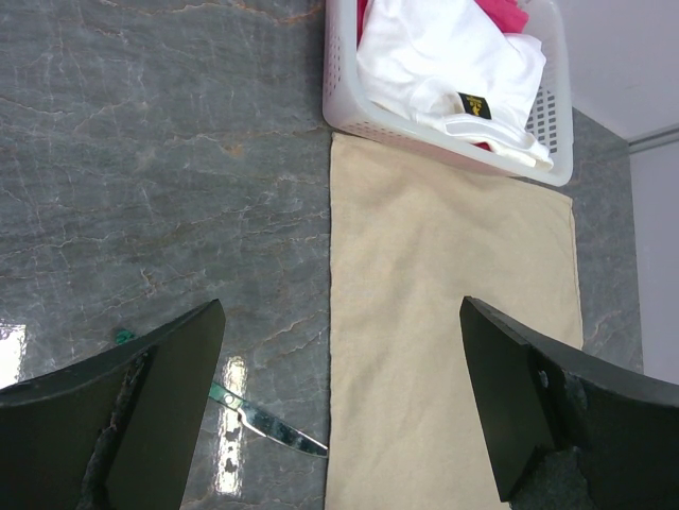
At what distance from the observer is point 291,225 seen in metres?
0.408

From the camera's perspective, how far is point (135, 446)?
0.287ft

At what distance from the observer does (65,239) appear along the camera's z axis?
0.995ft

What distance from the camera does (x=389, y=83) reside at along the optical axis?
0.416m

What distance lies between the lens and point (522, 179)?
63.8 cm

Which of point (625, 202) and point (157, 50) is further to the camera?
point (625, 202)

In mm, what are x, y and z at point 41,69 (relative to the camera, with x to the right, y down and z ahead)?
(-226, -139, 306)

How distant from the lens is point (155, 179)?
1.123ft

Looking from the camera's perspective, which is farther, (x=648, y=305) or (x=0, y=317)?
(x=648, y=305)

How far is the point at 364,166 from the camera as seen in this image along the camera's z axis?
46.5cm

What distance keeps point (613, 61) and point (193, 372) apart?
792 mm

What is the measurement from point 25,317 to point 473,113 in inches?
17.17

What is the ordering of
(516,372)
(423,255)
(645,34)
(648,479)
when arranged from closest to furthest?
(648,479) → (516,372) → (423,255) → (645,34)

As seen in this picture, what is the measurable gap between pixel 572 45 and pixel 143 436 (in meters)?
0.752

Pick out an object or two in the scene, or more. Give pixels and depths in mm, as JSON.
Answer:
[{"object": "basket", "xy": [340, 106], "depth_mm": 389}]

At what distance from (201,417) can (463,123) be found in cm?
38.5

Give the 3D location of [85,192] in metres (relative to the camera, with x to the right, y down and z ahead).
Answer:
(-0.198, -0.049, 0.313)

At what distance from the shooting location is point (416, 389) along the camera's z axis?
0.475 metres
